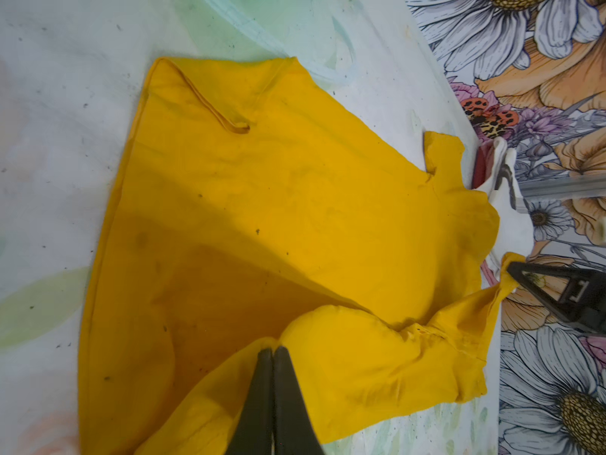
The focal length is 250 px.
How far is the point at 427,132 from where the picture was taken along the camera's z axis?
1.475 ft

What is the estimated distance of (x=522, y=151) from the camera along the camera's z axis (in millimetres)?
714

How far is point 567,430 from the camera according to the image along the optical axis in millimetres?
627

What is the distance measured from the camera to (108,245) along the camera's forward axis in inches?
5.44

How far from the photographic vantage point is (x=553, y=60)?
20.12 inches

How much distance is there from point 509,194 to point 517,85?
0.207m

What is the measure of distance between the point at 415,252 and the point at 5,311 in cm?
42.4

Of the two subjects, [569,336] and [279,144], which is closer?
[279,144]

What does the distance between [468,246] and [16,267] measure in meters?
0.605

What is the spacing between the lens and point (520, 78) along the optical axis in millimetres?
550

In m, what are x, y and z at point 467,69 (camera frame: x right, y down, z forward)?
(0.332, -0.304, 0.554)

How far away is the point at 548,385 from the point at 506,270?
1.538ft

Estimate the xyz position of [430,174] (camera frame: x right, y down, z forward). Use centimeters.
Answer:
(20.8, -8.4, 44.7)

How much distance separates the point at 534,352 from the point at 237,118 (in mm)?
873

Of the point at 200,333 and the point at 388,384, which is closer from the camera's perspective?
the point at 200,333

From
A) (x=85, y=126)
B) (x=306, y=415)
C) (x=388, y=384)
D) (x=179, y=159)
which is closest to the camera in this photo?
(x=306, y=415)

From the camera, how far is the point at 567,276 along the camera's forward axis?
1.205ft

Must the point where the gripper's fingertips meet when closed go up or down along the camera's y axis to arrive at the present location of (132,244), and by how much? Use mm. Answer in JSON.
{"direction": "up", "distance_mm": 38}

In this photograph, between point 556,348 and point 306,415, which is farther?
point 556,348

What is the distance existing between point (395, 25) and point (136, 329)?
503 mm

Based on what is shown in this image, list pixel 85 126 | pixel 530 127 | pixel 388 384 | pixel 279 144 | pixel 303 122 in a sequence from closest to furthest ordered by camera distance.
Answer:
1. pixel 85 126
2. pixel 279 144
3. pixel 303 122
4. pixel 388 384
5. pixel 530 127

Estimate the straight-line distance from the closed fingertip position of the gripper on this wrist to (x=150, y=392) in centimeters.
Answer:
10.8

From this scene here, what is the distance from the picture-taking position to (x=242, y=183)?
0.667 feet

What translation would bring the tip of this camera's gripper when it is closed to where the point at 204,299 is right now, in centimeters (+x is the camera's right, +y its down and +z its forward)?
(-5.9, 0.0, 8.2)

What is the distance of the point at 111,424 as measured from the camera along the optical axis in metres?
0.137

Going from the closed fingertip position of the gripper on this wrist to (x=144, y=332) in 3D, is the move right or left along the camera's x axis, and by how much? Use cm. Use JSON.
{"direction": "left", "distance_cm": 8.6}

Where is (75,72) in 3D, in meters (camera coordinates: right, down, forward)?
(-0.132, -0.084, 0.132)
